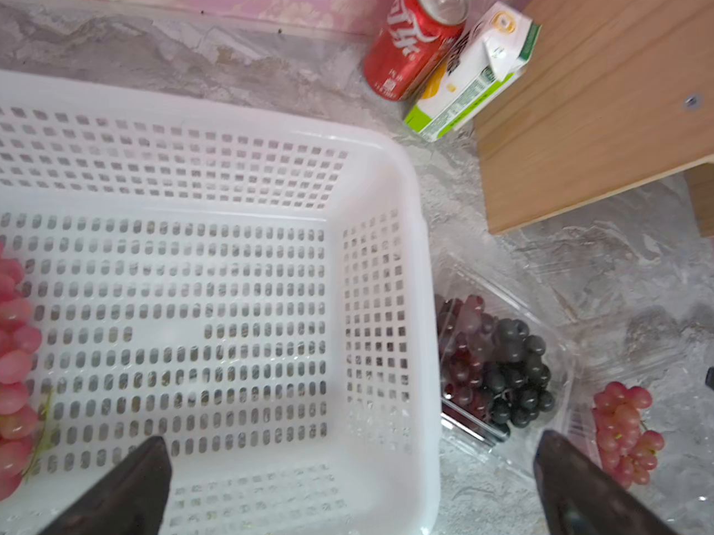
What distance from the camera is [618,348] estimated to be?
467 millimetres

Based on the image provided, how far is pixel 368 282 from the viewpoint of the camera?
309 mm

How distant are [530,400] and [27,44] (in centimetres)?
51.4

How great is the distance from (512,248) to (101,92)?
405 mm

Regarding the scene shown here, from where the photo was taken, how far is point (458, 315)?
1.069 feet

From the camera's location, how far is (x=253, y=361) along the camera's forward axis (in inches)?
12.41

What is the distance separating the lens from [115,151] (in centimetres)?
24.5

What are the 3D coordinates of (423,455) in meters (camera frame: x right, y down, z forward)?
(0.043, 0.112, 0.249)

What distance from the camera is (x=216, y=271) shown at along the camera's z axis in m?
0.314

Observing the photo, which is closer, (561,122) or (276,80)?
(561,122)

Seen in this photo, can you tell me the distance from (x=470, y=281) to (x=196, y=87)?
1.080ft

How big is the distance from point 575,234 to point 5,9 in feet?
2.022

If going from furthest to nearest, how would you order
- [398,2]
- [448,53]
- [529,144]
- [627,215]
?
1. [627,215]
2. [529,144]
3. [448,53]
4. [398,2]

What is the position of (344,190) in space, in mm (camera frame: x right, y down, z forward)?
(-10, -62, 317)

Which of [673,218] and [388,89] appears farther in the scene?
[673,218]

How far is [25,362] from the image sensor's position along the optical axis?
236mm

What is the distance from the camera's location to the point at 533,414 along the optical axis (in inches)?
14.06

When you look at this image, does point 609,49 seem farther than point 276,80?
No

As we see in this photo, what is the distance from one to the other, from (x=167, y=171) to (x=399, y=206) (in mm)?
173

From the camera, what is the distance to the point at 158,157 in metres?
0.256

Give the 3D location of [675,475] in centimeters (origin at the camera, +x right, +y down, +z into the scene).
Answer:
(38.0, 23.1, 46.5)

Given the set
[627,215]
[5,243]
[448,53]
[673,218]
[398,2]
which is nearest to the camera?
[5,243]
